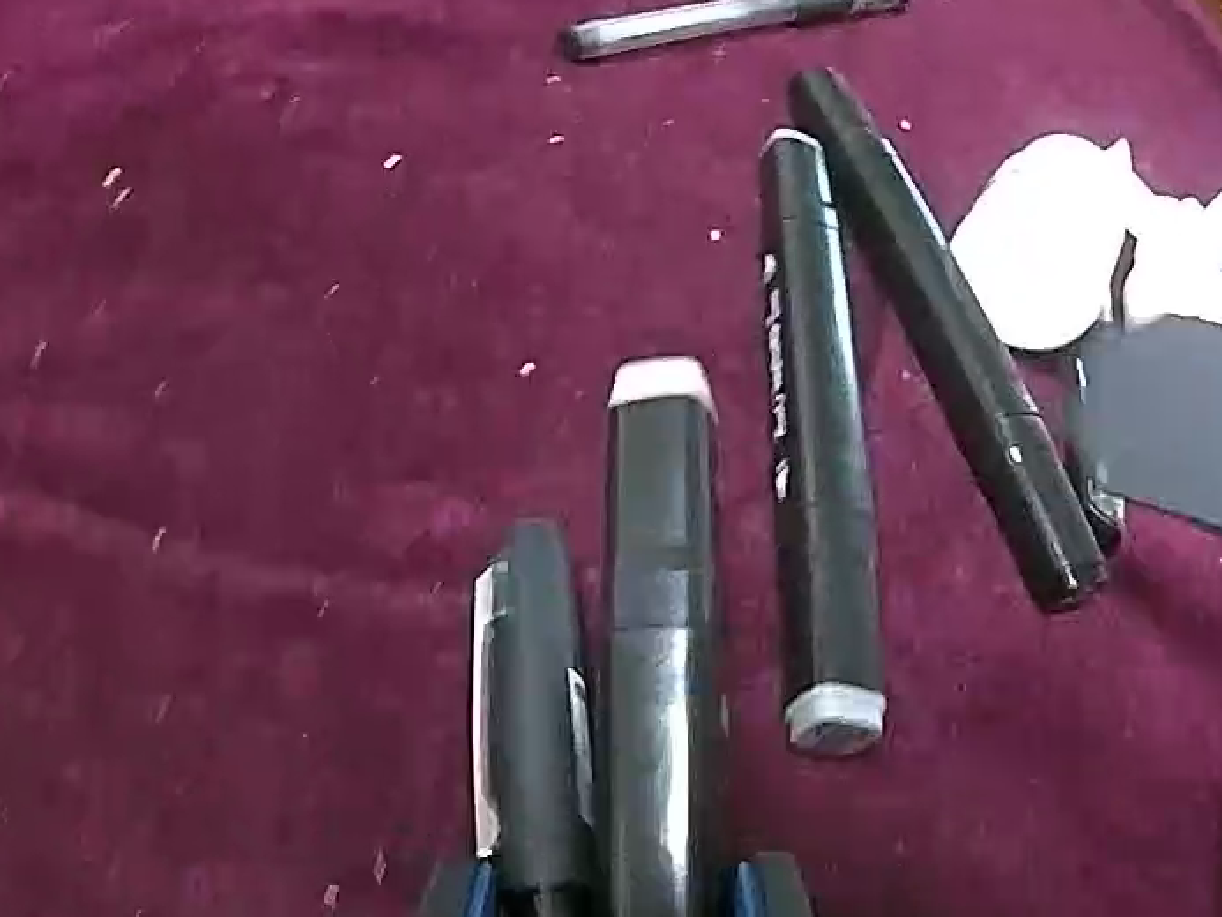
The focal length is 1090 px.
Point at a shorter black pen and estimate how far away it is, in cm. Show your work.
Position in the image: (531, 715)
Edge pixels: (475, 754), (588, 750)
Span in pixels = sqrt((588 - 475)^2 + (754 - 750)^2) = 113 px
Real span: about 1.4 cm
Depth = focal length * real span / span in pixels = 1090 * 1.4 / 113 = 13.5 cm
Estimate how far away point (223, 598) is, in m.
0.143
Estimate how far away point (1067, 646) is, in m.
0.192
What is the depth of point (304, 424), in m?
0.160
